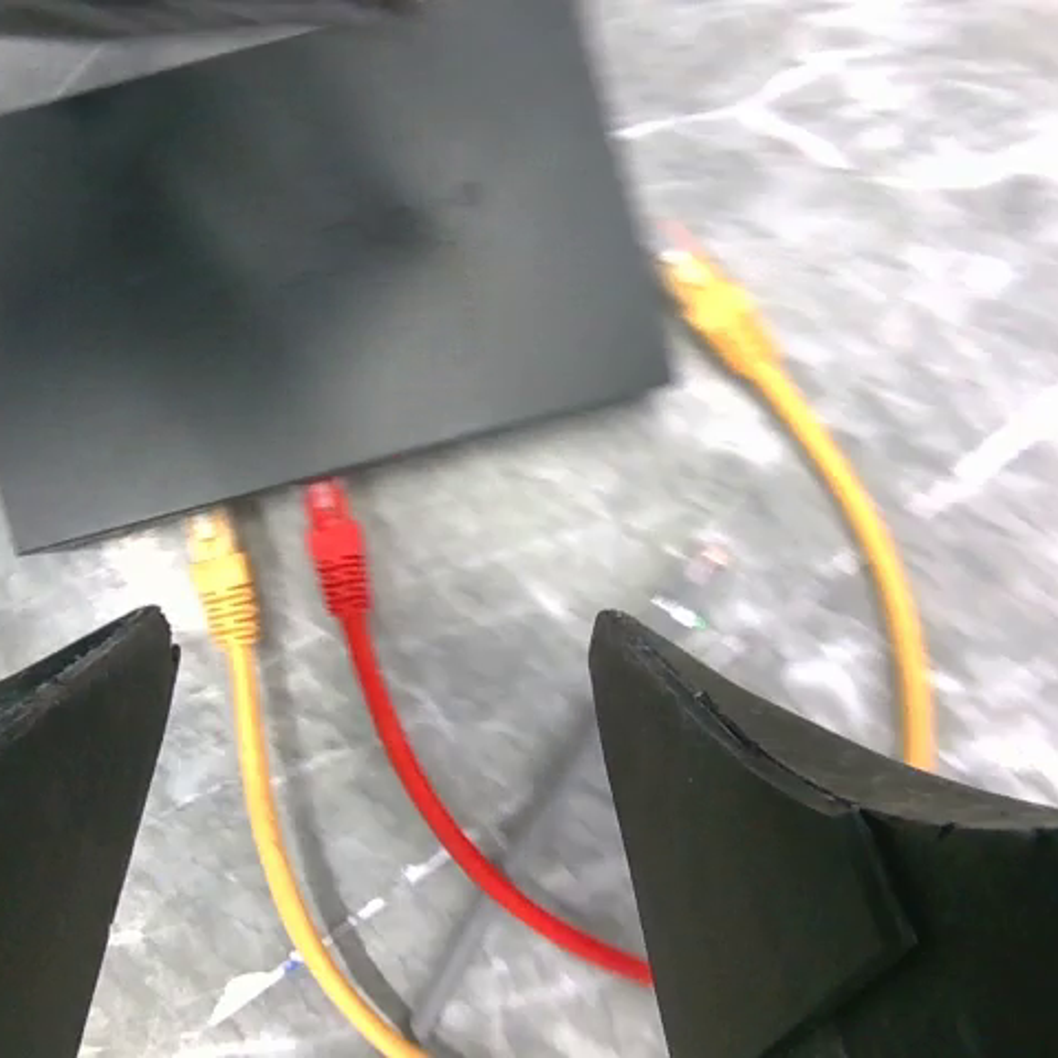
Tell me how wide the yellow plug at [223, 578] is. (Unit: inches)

0.5 inches.

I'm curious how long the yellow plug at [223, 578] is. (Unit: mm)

33 millimetres.

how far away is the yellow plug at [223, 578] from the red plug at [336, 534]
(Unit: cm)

2.9 centimetres.

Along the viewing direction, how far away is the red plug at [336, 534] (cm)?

20.7 centimetres.

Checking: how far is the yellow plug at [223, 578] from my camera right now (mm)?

207 millimetres.

